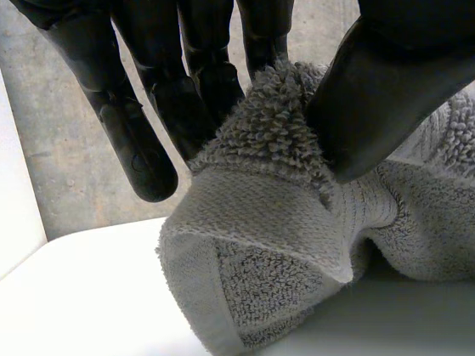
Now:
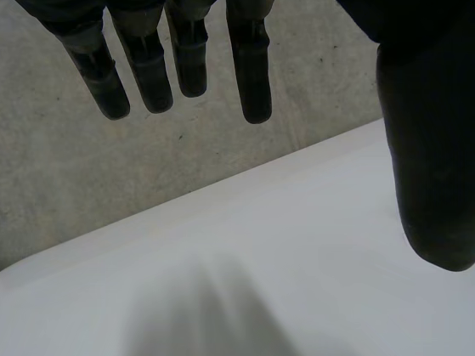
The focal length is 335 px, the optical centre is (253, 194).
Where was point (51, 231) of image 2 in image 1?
[105, 212]
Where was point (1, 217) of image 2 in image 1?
[65, 188]
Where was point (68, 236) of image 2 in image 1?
[120, 220]
